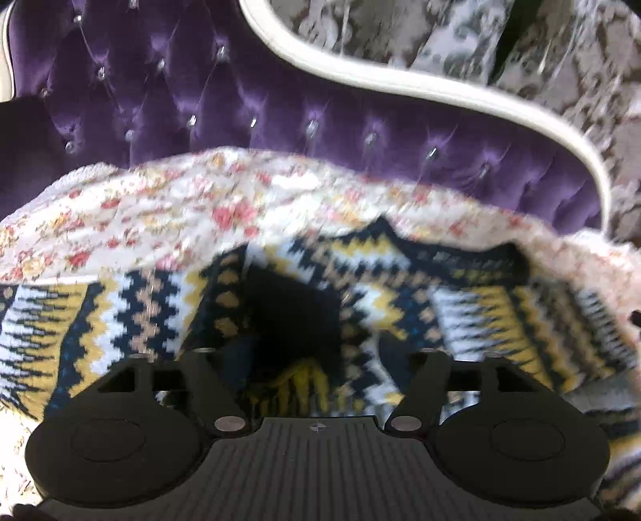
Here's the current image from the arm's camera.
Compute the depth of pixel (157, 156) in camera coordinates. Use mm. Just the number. 401
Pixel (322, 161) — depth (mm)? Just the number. 408
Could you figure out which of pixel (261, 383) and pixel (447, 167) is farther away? pixel (447, 167)
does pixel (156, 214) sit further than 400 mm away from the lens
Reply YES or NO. NO
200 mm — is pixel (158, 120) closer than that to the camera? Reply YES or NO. NO
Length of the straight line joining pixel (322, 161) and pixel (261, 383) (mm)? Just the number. 337
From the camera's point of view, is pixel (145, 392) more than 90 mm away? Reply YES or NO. NO
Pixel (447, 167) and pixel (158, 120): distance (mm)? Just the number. 451
